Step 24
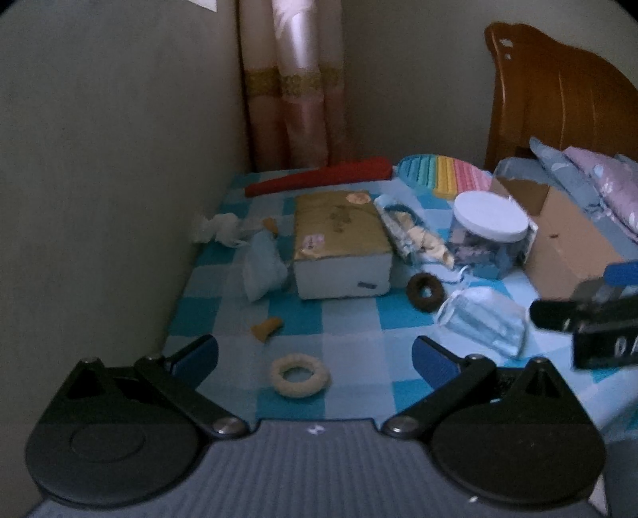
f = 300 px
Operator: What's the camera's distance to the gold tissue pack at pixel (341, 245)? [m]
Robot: 0.273
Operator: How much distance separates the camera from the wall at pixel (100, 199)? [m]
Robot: 0.185
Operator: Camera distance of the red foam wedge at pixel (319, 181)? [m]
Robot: 0.509
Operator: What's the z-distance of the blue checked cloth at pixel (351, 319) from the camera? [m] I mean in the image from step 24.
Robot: 0.282
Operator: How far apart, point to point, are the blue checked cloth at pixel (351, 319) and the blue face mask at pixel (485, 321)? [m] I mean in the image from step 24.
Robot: 0.127
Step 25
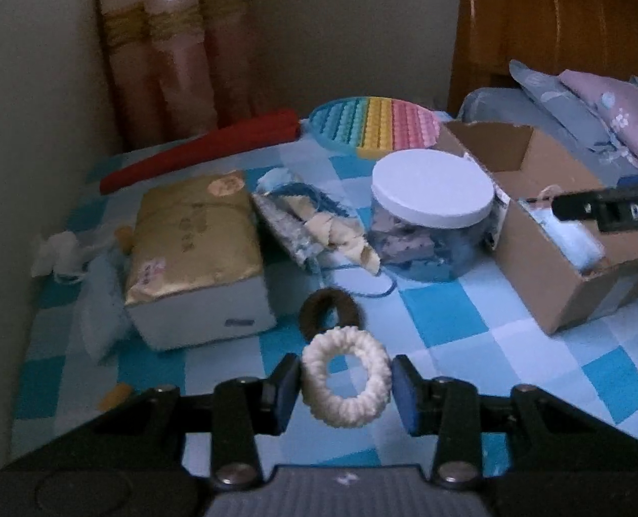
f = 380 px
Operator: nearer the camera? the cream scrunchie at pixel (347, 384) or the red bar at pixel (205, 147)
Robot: cream scrunchie
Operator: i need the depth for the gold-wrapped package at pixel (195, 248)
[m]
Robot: 0.239
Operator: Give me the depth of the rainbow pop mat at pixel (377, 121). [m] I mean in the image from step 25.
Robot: 0.495
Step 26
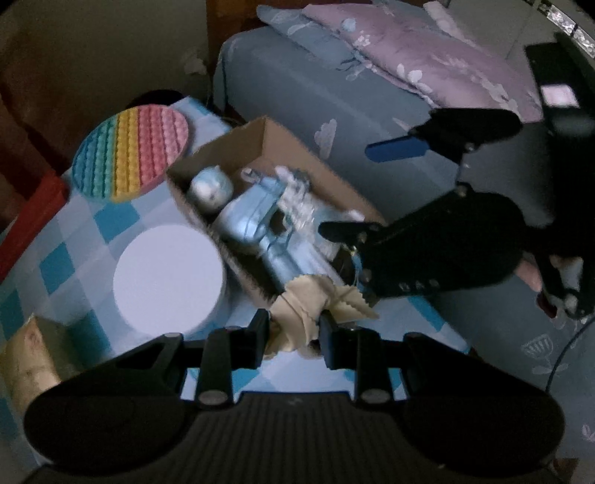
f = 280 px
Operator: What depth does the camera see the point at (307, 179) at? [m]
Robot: 0.292
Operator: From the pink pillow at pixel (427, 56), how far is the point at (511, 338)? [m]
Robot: 0.835
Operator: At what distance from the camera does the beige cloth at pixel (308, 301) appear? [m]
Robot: 0.136
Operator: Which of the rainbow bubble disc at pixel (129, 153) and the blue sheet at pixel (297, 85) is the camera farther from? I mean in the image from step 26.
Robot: blue sheet
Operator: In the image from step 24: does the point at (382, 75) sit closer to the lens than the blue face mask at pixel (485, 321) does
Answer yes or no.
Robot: No.
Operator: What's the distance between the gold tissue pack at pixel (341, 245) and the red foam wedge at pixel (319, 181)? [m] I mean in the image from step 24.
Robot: 0.269
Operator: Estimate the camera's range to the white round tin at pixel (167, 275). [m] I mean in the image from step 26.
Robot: 0.200
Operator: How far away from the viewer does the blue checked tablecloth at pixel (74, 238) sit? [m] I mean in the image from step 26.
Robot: 0.270
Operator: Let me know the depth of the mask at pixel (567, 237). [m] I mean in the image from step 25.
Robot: 0.258
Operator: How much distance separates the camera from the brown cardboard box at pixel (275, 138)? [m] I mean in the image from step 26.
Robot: 0.299
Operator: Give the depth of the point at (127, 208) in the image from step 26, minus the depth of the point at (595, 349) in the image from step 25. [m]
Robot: 0.069
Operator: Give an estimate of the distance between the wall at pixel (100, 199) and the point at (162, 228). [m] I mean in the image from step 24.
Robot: 0.106
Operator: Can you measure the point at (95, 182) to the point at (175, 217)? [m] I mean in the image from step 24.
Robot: 0.142
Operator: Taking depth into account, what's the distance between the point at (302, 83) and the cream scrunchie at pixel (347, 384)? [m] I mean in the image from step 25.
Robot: 1.081
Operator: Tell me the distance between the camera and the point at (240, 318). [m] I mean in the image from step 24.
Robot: 0.291
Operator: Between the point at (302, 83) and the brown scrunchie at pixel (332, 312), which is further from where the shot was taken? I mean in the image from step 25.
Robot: point at (302, 83)
